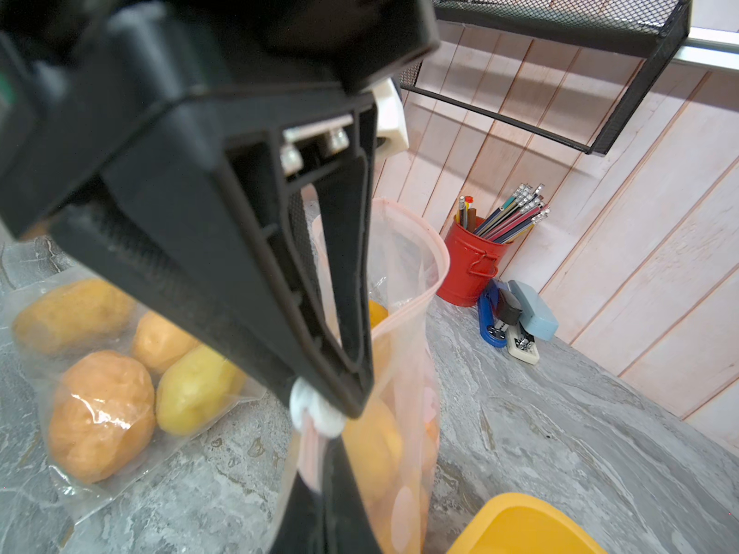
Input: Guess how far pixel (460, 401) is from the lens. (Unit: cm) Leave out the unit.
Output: 38.7
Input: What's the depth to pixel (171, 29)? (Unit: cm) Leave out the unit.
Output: 4.0
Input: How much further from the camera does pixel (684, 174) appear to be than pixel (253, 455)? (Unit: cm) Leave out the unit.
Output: 20.9
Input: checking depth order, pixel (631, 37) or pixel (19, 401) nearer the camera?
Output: pixel (19, 401)
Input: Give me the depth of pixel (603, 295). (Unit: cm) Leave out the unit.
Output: 53.9
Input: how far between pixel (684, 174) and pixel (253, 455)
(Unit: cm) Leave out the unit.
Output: 60.9
